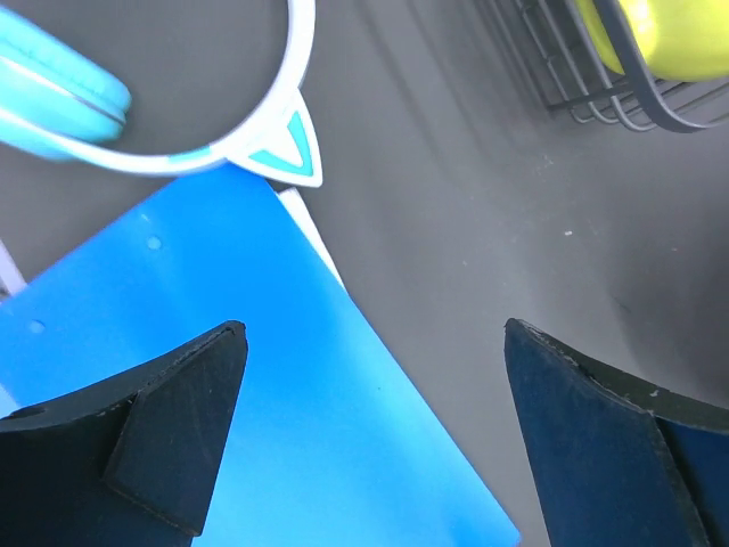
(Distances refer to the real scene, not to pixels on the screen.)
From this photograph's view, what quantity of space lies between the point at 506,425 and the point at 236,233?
21.1 centimetres

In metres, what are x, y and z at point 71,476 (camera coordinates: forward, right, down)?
(0.068, -0.046, 0.031)

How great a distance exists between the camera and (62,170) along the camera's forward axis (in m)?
0.265

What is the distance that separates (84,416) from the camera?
0.073 metres

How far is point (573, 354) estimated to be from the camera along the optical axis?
0.352 feet

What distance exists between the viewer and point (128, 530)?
0.274 feet

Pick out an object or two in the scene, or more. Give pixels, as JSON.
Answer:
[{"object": "blue folder", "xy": [239, 410]}]

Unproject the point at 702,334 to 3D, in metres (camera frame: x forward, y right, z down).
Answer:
(0.289, 0.218, 0.040)

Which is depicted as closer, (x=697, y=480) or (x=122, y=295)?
(x=697, y=480)

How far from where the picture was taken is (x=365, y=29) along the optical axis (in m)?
0.262

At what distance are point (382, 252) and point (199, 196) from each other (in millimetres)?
113

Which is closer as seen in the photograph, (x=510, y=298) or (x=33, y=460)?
(x=33, y=460)

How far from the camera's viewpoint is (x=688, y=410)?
0.073m

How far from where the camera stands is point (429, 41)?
0.264m

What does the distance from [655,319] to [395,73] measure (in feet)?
0.748

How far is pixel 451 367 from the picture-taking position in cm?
28.5

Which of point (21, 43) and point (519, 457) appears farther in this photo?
point (519, 457)

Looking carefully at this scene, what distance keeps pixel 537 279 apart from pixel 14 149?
329mm
